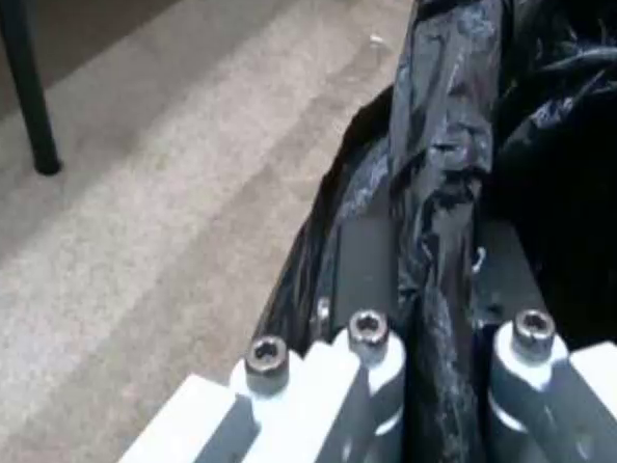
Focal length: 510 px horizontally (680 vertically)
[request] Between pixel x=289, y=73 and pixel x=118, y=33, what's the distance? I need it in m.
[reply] 0.264 metres
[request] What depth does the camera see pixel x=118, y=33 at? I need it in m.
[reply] 0.813 metres
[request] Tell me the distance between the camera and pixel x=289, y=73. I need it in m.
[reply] 0.802 metres
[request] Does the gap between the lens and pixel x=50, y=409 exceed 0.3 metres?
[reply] yes
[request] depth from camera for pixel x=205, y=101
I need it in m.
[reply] 0.738 metres
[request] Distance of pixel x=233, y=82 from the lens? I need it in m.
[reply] 0.773 metres
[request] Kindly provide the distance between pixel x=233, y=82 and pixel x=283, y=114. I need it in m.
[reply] 0.093 metres
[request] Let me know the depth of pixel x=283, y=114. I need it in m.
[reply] 0.738 metres
